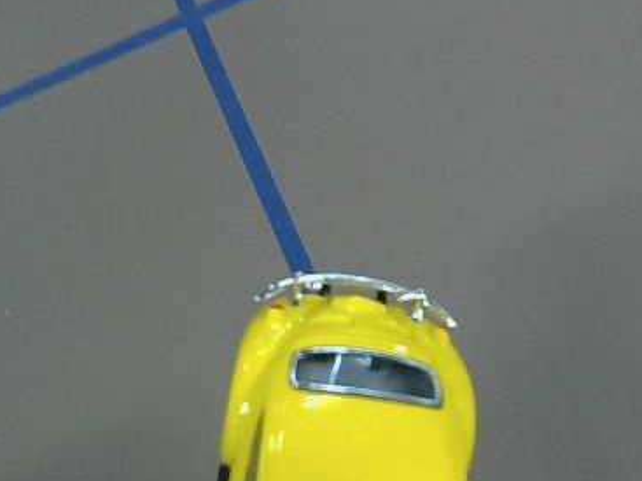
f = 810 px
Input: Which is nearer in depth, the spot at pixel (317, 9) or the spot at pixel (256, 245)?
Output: spot at pixel (256, 245)
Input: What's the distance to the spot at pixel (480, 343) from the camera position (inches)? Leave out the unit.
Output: 13.3
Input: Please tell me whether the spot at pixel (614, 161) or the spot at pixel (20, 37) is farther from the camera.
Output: spot at pixel (20, 37)
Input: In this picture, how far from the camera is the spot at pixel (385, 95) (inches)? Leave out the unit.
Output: 15.4
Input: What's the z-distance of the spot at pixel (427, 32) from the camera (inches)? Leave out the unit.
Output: 15.7
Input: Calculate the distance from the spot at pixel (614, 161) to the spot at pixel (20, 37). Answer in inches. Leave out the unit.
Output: 12.1
